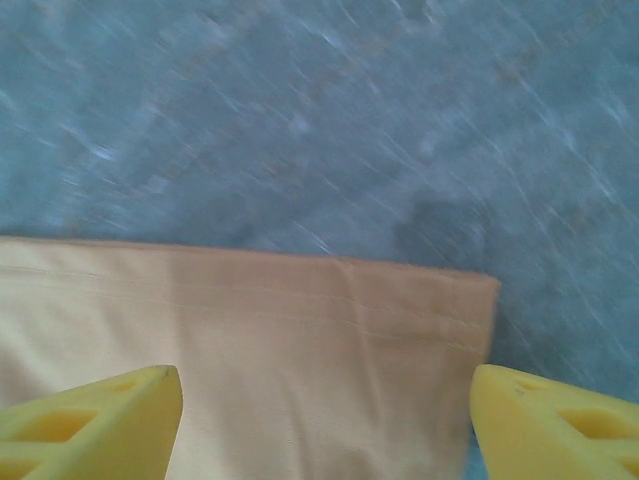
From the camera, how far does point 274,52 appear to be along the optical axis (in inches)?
4.69

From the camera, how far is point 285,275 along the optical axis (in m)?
0.117

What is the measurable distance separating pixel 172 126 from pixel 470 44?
0.310 feet

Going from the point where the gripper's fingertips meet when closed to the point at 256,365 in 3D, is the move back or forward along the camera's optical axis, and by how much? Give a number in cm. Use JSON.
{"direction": "forward", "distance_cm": 2.6}

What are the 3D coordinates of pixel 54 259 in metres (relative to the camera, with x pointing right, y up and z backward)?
(-0.099, -0.008, -0.143)

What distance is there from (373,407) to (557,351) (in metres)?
0.050

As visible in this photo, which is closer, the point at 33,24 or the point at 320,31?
the point at 320,31

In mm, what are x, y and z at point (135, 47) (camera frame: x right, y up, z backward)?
(-65, 65, -134)

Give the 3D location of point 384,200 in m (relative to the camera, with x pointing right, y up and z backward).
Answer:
(0.017, 0.010, -0.109)

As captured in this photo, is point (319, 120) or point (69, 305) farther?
point (69, 305)

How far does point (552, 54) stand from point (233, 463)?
0.484 ft

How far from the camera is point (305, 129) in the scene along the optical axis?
0.116m

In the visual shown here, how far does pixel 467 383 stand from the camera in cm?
10.3

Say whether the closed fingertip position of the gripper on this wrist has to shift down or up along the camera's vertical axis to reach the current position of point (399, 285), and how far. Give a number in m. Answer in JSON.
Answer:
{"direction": "up", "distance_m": 0.022}

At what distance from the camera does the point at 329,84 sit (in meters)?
0.114

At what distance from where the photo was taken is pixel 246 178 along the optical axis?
0.121 metres

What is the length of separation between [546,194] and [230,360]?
102 millimetres

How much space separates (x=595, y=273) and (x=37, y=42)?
0.200 meters

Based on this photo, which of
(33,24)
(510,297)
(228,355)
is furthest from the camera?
(33,24)

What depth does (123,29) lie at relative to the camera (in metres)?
0.135

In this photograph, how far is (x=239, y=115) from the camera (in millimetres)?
122

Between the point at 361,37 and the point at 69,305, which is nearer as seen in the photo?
the point at 361,37

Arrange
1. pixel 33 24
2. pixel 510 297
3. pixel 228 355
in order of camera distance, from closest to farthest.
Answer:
pixel 510 297 < pixel 228 355 < pixel 33 24

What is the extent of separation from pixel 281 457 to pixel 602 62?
0.453 ft

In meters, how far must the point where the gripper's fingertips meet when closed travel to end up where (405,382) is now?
0.027

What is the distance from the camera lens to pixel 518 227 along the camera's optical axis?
10.0cm

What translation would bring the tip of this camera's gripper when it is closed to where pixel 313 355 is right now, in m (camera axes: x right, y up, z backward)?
(-0.003, 0.000, -0.021)
